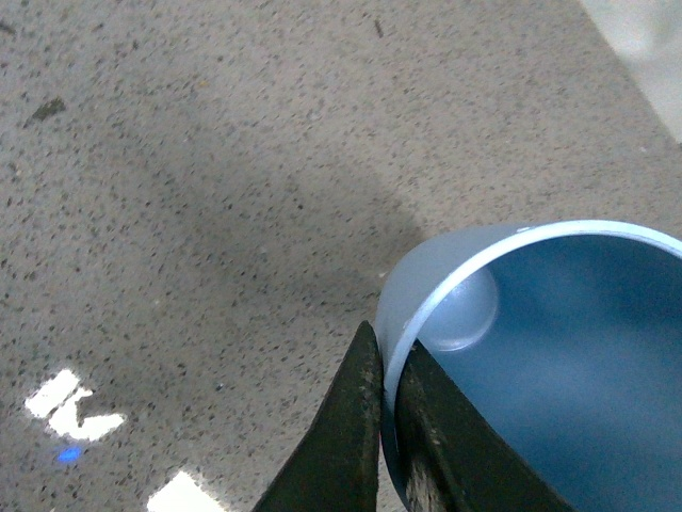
Let me know the depth of the spot at pixel [312, 275]. Reply in plain English.
Relative to the camera, the spot at pixel [312, 275] sits at a depth of 213 mm.
Find the distance between the spot at pixel [346, 289] and the camera. Reply in plain English.
The range from the camera to the spot at pixel [346, 289] is 219 mm.
How far away from the viewer does the spot at pixel [325, 364] sit? Reply in plain English.
The spot at pixel [325, 364] sits 209 mm from the camera.
What is the depth value of the spot at pixel [305, 181]? Reply in plain English.
From the viewpoint of this photo, the spot at pixel [305, 181] is 218 mm away.
I want to know how far the spot at pixel [346, 289] is from the spot at pixel [174, 344]. Reply in plain English.
From the spot at pixel [346, 289] to the spot at pixel [174, 344] it is 86 mm.
Guess how far the spot at pixel [174, 344] is from the lens. Reply in plain English.
The camera's distance to the spot at pixel [174, 344] comes out to 184 mm.
